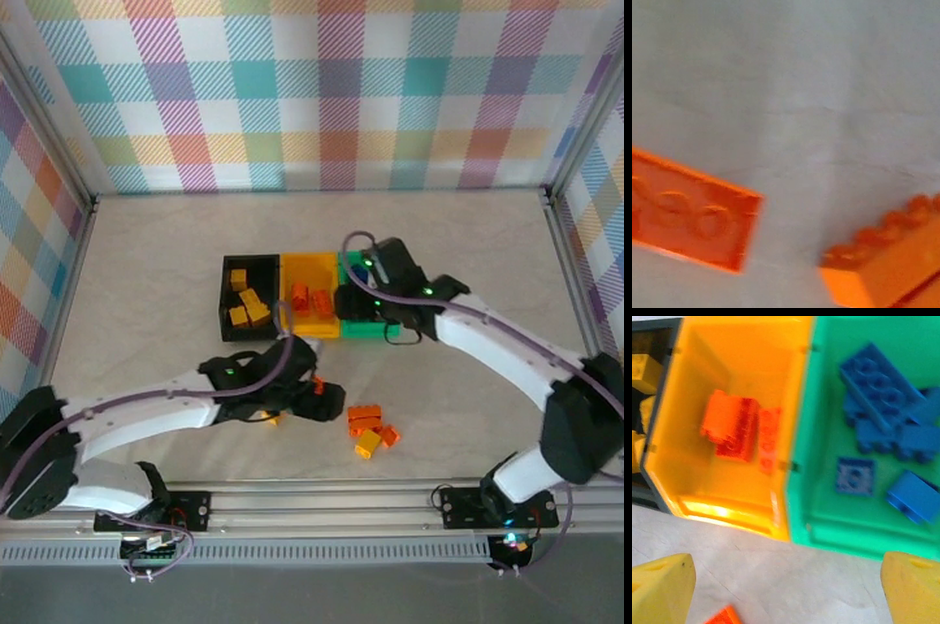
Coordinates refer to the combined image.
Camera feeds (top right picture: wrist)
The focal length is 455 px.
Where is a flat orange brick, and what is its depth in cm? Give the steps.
Location: (662, 218)
Opposite edges: (651, 248), (679, 165)
Apparent size = sqrt((679 - 651)**2 + (248 - 165)**2) = 88 px
Physical size ~ 3.1 cm
Depth = focal length * physical size / apparent size = 455 * 3.1 / 88 = 16.0 cm
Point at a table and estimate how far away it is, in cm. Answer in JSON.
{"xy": [892, 67], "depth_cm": 21.2}
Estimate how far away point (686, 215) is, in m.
0.16
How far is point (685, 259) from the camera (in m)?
0.16
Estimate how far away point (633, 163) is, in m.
0.16
